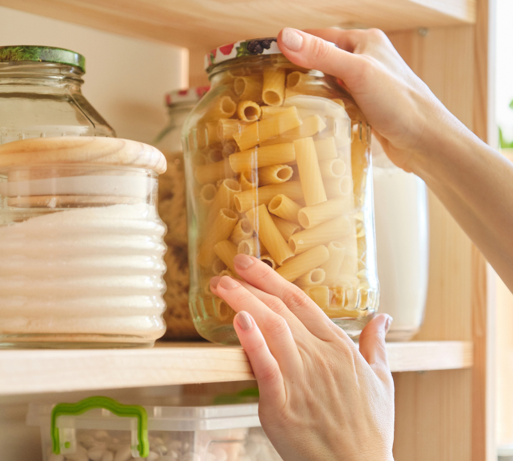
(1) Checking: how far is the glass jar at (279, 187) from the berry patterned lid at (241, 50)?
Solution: 9.9 cm
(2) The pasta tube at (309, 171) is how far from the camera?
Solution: 62.3 cm
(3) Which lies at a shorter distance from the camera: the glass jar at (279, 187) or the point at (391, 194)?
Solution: the glass jar at (279, 187)
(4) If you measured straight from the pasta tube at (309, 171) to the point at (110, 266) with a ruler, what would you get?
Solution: 15.1 cm
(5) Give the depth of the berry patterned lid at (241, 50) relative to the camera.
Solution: 64.4 cm
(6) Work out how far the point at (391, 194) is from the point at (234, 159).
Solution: 18.3 cm
